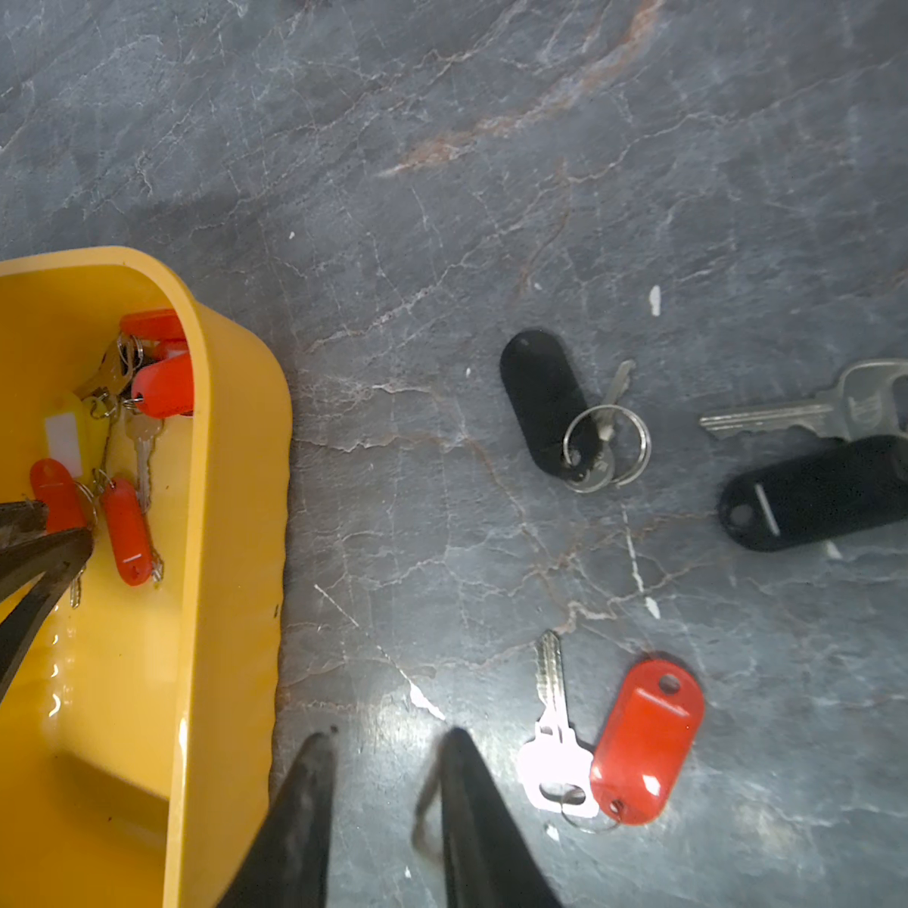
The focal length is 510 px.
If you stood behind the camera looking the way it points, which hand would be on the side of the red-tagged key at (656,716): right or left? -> Right.
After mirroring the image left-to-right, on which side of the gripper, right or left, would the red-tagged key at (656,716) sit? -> Left.
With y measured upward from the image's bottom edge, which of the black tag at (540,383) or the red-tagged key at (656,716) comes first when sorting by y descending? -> The black tag.
